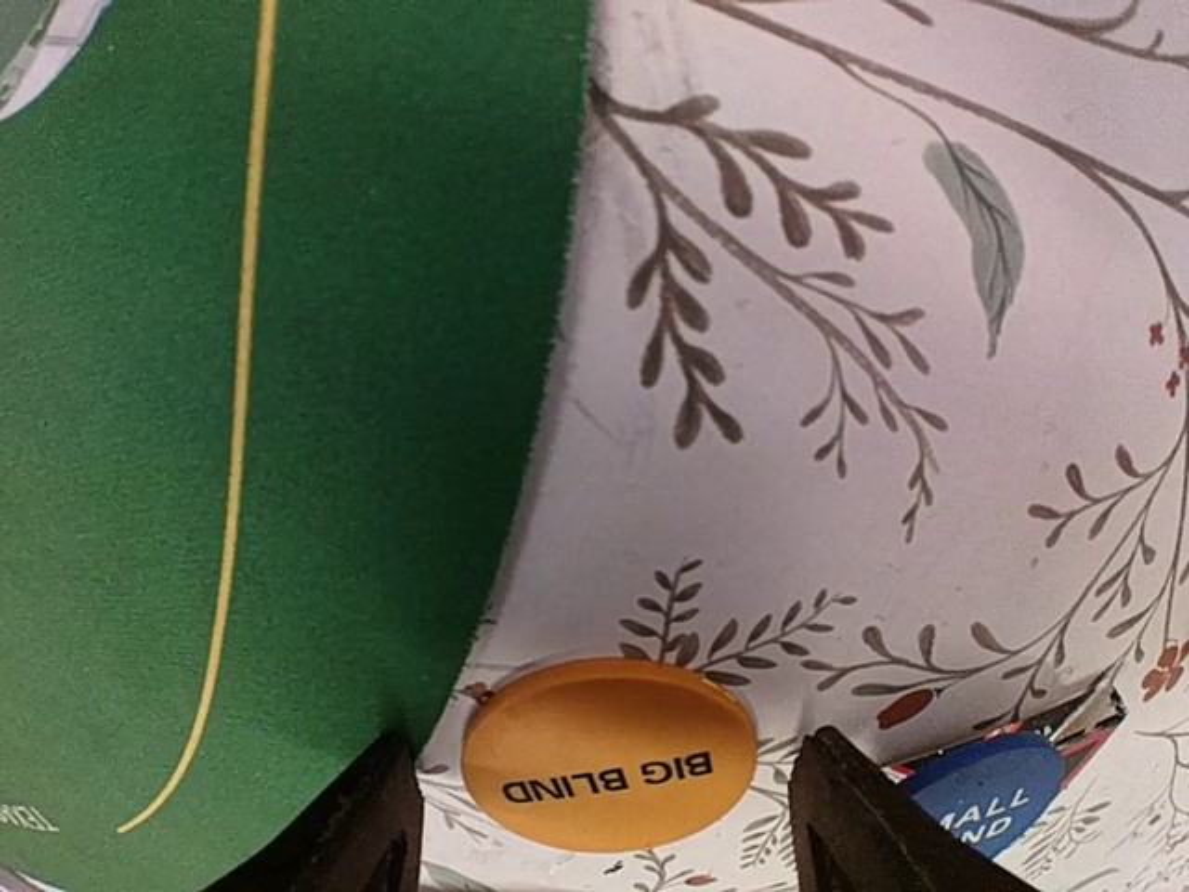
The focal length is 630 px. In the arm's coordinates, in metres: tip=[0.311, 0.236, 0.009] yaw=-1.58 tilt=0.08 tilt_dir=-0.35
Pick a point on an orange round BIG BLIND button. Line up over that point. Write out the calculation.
Orange round BIG BLIND button: pixel (591, 753)
Spot straight below the gripper: (606, 766)
Offset right in the picture ≈ -0.002 m
Offset up in the picture ≈ 0.006 m
Picture right, in the arm's axes = (cos(yaw), sin(yaw)) = (cos(-1.58), sin(-1.58)) = (-0.009, -1.000)
Picture up, in the arm's axes = (-sin(yaw), cos(yaw)) = (1.000, -0.009)
Move = offset right × picture right + offset up × picture up = -0.002 × (-0.009, -1.000) + 0.006 × (1.000, -0.009) = (0.006, 0.002) m
Target = tip + move = (0.311, 0.236) + (0.006, 0.002) = (0.317, 0.238) m
Distance to move = √(0.006² + 0.002²) = 0.006 m
Lined up before the move (within 0.02 m)? 0.006 < 0.02, so yes
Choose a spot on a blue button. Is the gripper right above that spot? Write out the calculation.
Blue button: pixel (989, 788)
Spot straight below the gripper: (606, 766)
Offset right in the picture ≈ 0.067 m
Offset up in the picture ≈ -0.007 m
Picture right, in the arm's axes = (cos(yaw), sin(yaw)) = (cos(-1.58), sin(-1.58)) = (-0.009, -1.000)
Picture up, in the arm's axes = (-sin(yaw), cos(yaw)) = (1.000, -0.009)
Move = offset right × picture right + offset up × picture up = 0.067 × (-0.009, -1.000) + (-0.007) × (1.000, -0.009) = (-0.008, -0.067) m
Target = tip + move = (0.311, 0.236) + (-0.008, -0.067) = (0.303, 0.169) m
Distance to move = √((-0.008)² + (-0.067)²) = 0.067 m
Lined up (within 0.02 m)? 0.067 ≥ 0.02, so no
